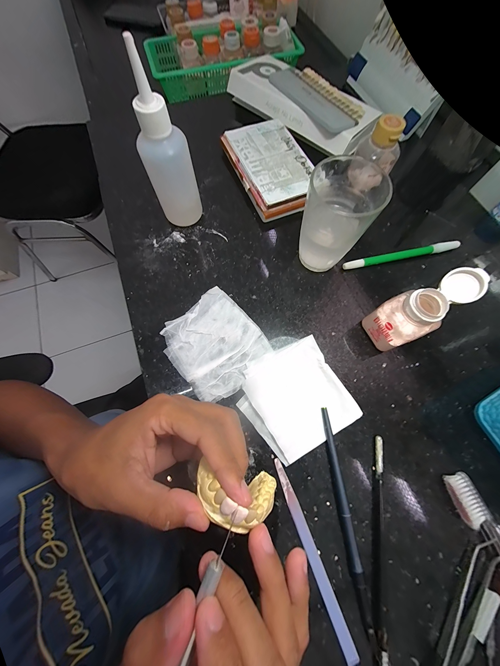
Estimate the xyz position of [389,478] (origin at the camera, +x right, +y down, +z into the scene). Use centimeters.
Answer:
(12.4, 12.9, 19.9)

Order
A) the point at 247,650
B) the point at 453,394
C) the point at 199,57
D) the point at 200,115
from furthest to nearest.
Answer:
the point at 199,57 → the point at 200,115 → the point at 453,394 → the point at 247,650

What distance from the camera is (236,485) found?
125 mm

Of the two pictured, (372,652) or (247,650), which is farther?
(372,652)

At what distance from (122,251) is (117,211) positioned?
0.204ft

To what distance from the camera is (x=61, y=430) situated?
18.9 cm

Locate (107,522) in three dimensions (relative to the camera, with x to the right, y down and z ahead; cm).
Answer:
(-17.3, 22.9, 27.1)

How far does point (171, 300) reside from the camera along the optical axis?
0.825ft

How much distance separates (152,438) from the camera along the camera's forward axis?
0.150 meters

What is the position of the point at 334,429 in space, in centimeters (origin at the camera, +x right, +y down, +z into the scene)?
(7.8, 8.9, 20.8)

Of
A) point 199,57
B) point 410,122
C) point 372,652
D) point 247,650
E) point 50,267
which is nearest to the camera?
point 247,650

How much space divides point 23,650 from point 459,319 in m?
0.479

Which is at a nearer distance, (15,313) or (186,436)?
(186,436)

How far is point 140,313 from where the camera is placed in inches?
9.79

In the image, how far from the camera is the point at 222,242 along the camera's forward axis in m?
0.278

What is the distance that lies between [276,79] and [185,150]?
0.798 feet

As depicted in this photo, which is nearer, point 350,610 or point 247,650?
point 247,650

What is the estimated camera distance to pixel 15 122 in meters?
1.134

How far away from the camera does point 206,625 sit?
0.317 ft

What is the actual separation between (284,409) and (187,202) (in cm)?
25.2

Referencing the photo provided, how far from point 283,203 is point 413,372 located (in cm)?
24.0

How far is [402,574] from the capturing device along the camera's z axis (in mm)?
178

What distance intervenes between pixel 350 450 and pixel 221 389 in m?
0.133
